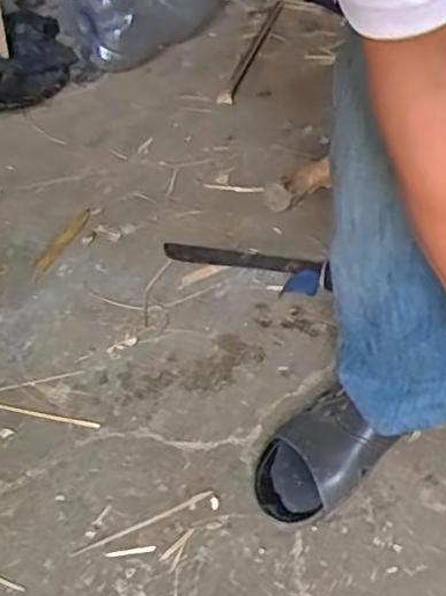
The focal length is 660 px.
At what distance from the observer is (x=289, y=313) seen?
3.072 feet

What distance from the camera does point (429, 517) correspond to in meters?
0.718

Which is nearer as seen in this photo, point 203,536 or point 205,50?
point 203,536

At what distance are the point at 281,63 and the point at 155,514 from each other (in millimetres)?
1054

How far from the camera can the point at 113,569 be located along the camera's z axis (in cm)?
69.8

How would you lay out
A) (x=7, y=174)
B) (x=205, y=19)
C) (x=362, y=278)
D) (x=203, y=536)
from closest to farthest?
(x=362, y=278) < (x=203, y=536) < (x=7, y=174) < (x=205, y=19)

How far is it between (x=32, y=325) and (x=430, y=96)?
2.417ft

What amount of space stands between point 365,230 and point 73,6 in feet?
3.777

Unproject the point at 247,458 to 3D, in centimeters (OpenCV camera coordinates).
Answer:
(2.9, 18.7, 78.3)

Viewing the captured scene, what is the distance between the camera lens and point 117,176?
3.905 ft

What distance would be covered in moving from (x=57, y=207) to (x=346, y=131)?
0.786m

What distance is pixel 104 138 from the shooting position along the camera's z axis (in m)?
1.276

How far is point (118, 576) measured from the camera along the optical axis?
2.273ft

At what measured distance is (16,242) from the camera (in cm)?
107.3

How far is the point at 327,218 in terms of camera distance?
1098 mm

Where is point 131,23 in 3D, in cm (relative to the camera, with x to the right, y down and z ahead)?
(-19.2, -57.4, 135.9)

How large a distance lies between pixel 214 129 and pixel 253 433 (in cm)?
68.6

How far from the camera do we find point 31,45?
4.890ft

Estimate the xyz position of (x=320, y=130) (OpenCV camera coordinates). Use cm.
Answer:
(18.5, -31.8, 124.0)

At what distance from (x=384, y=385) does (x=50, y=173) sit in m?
0.784

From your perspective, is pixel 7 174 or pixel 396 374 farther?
pixel 7 174

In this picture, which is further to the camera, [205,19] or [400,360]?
[205,19]

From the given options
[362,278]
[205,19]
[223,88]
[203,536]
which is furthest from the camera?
[205,19]
